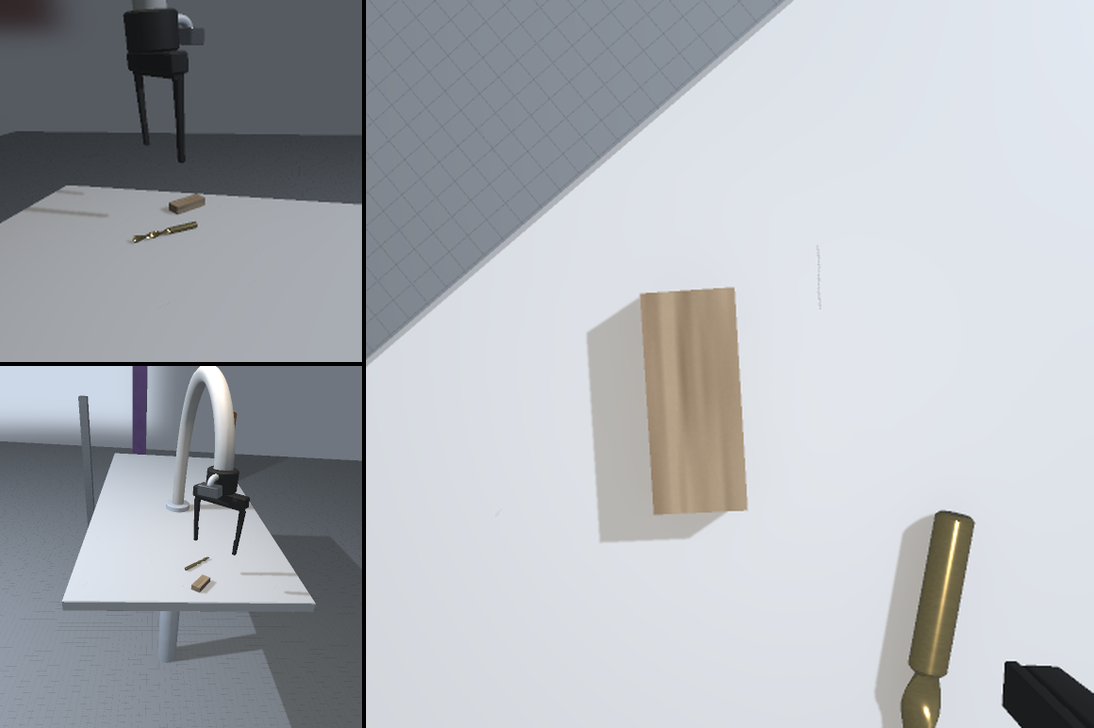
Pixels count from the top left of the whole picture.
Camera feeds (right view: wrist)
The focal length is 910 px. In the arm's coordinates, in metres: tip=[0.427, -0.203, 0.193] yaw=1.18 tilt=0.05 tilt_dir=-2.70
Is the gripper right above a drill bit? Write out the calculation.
Drill bit: at (937, 617)
Going straight down, the gripper lands at: (677, 532)
Offset right in the image ≈ 0.068 m
Offset up in the image ≈ -0.016 m
Image right, in the arm's axes = (cos(yaw), sin(yaw)) = (cos(1.18), sin(1.18)) = (0.381, 0.925)
Image up, in the arm's axes = (-sin(yaw), cos(yaw)) = (-0.925, 0.381)
Move = offset right · image right + offset up · image up = 0.068 · (0.381, 0.925) + (-0.016) · (-0.925, 0.381) = (0.041, 0.057) m
Goal = tip + move = (0.427, -0.203) + (0.041, 0.057) = (0.468, -0.146) m
Length of the move = √(0.041² + 0.057²) = 0.070 m
Lined up (within 0.02 m)? 0.070 ≥ 0.02, so no
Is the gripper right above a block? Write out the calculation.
Block: at (694, 401)
Going straight down, the gripper lands at: (677, 532)
Offset right in the image ≈ 0.003 m
Offset up in the image ≈ 0.037 m
Image right, in the arm's axes = (cos(yaw), sin(yaw)) = (cos(1.18), sin(1.18)) = (0.381, 0.925)
Image up, in the arm's axes = (-sin(yaw), cos(yaw)) = (-0.925, 0.381)
Move = offset right · image right + offset up · image up = 0.003 · (0.381, 0.925) + 0.037 · (-0.925, 0.381) = (-0.033, 0.017) m
Goal = tip + move = (0.427, -0.203) + (-0.033, 0.017) = (0.394, -0.186) m
Length of the move = √((-0.033)² + 0.017²) = 0.037 m
Lined up (within 0.02 m)? 0.037 ≥ 0.02, so no
